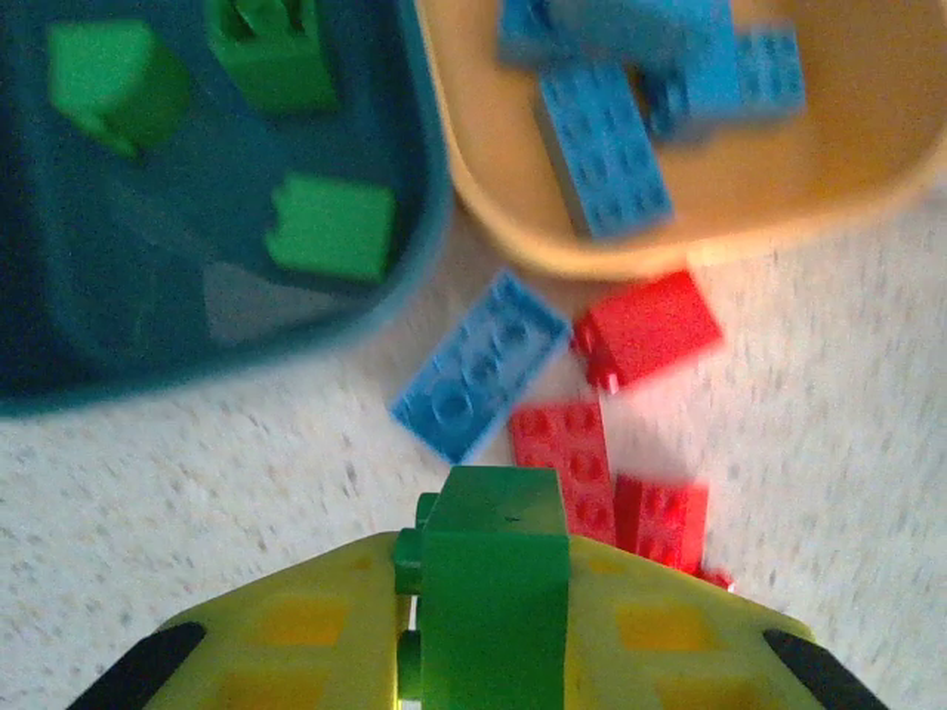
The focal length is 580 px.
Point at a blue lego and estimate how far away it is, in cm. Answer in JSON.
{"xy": [481, 363], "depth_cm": 19.9}
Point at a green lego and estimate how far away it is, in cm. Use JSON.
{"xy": [489, 555], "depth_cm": 7.4}
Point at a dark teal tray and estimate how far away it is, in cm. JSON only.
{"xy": [150, 327], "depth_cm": 21.2}
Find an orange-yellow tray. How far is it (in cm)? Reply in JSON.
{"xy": [710, 244], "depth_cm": 16.1}
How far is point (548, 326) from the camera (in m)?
0.201
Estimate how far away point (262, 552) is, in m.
0.210
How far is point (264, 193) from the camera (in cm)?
21.8
